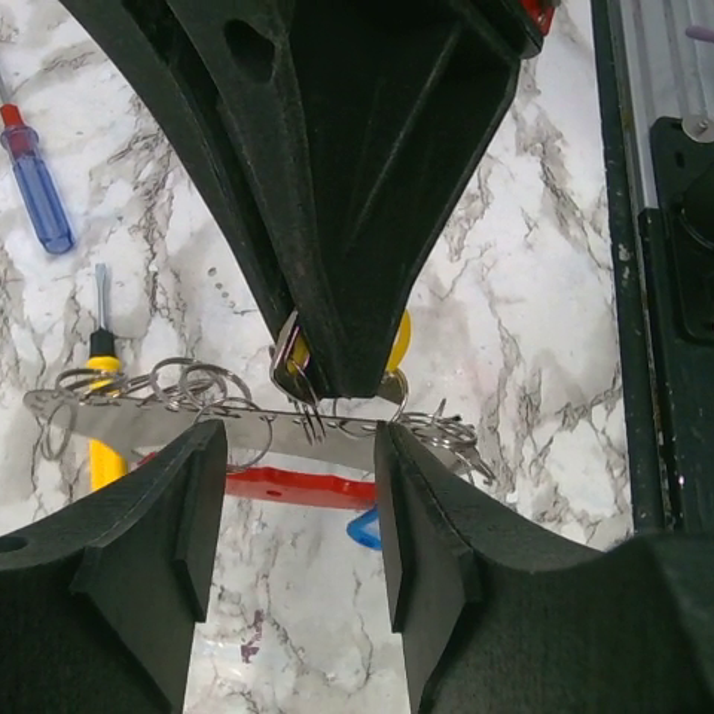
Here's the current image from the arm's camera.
Is it true that advancing the gripper 200 mm would make its fingertips undershoot the blue-and-red screwdriver at column 21, row 142?
[A] Yes [B] No
Answer: A
Must the yellow-handled screwdriver at column 107, row 467 go left or right to be in the horizontal centre of the picture?
[A] right [B] left
Answer: A
Can you say whether moving the gripper left would take it toward the blue-and-red screwdriver at column 21, row 142?
[A] Yes [B] No
Answer: A
Relative to where the yellow-handled screwdriver at column 107, row 467 is in the frame, is the blue-and-red screwdriver at column 21, row 142 up or down?
[A] down [B] up
Answer: B
